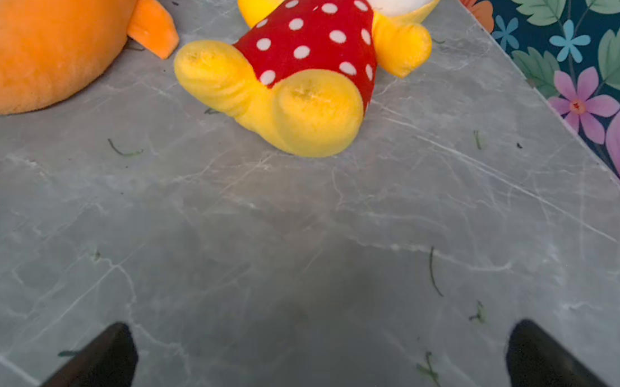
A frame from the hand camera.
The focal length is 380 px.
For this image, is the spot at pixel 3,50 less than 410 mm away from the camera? yes
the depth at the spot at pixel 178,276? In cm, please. around 18.5 cm
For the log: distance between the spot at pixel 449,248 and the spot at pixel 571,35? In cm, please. around 20.8 cm
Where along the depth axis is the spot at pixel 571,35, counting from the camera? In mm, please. around 281 mm
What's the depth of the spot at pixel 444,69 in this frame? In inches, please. around 10.7 in
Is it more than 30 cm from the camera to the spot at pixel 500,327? no
